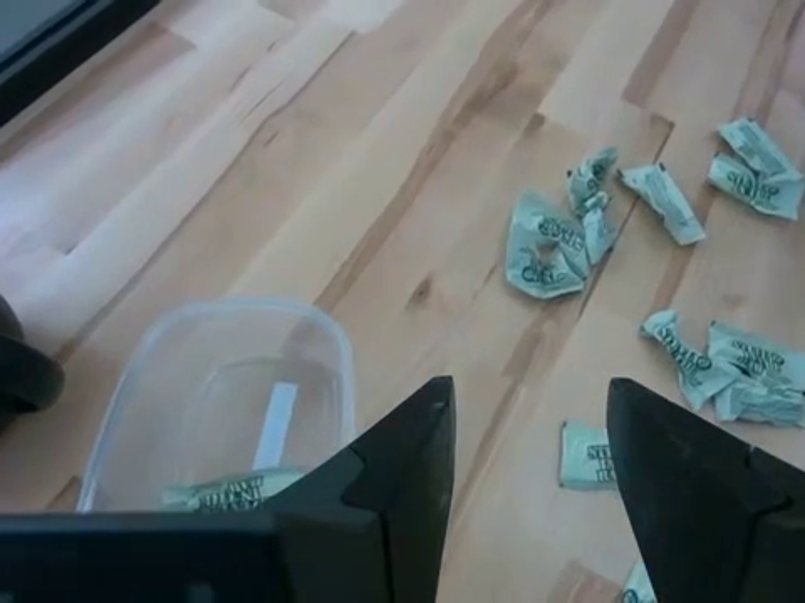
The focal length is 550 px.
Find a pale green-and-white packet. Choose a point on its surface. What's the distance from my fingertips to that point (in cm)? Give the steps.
Where the fingertips would meet: pixel (534, 401), depth: about 11.0 cm
Pale green-and-white packet: pixel (644, 178), depth: about 34.3 cm
Forward = object depth - fingertip depth = 34.3 - 11.0 = 23.3 cm
Right of the fingertips: about 9.2 cm
Down from the fingertips: about -10.0 cm
Straight-line distance = sqrt(forward^2 + right^2 + down^2) = sqrt(23.3^2 + 9.2^2 + (-10.0)^2) = 27.0 cm
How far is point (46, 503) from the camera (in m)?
0.245
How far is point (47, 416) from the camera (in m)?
0.260
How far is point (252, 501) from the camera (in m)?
0.241
